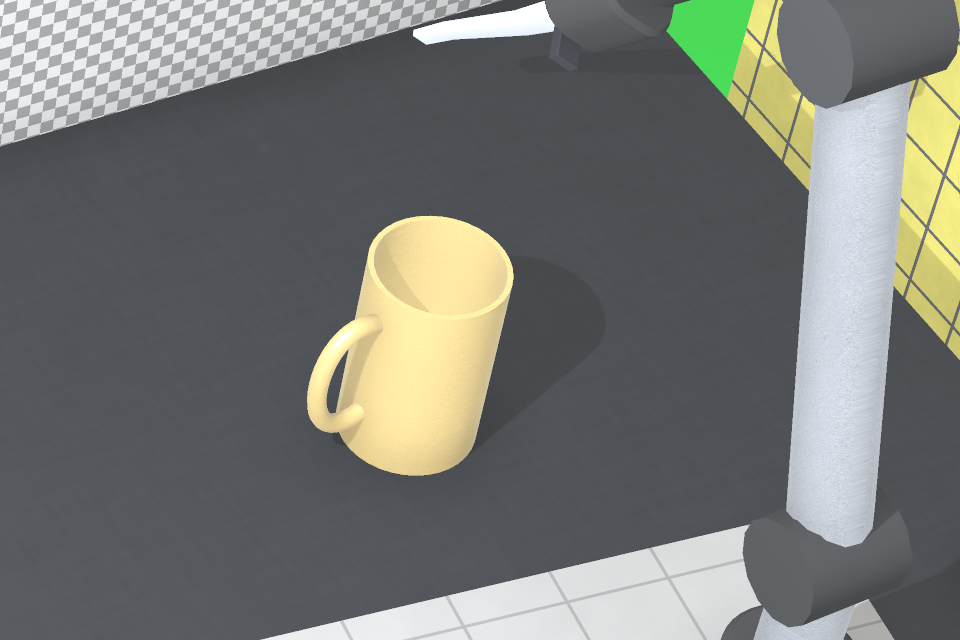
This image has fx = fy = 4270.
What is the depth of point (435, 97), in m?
2.417
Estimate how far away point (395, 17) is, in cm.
244.3
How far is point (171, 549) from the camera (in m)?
2.142
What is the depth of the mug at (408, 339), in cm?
223.4
